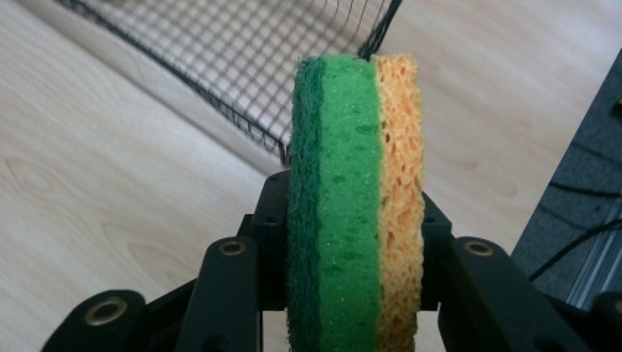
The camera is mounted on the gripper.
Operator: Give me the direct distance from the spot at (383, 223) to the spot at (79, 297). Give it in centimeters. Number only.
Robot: 28.2
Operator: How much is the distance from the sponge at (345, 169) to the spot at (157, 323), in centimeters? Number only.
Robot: 4.9
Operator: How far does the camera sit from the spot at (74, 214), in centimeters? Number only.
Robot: 25.7
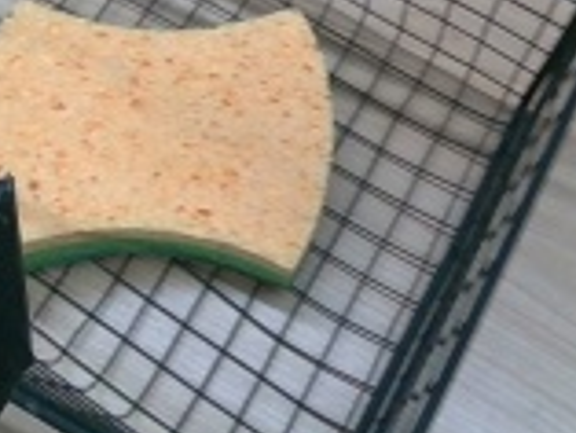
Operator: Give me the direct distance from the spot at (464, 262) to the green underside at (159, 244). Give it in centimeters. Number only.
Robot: 8.3
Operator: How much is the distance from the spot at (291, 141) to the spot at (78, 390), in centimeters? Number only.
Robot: 8.7
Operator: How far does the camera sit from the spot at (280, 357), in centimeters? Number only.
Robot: 22.0
